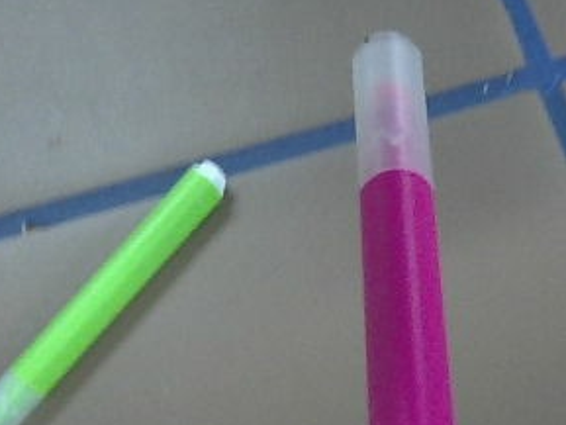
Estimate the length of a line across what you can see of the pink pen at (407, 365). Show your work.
Actual span ≈ 1.4 cm
Edges: (366, 368), (447, 363)
Span in pixels = √((447 - 366)² + (368 - 363)²) = 81 px
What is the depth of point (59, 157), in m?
0.34
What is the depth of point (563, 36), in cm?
36.0
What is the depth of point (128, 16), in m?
0.36
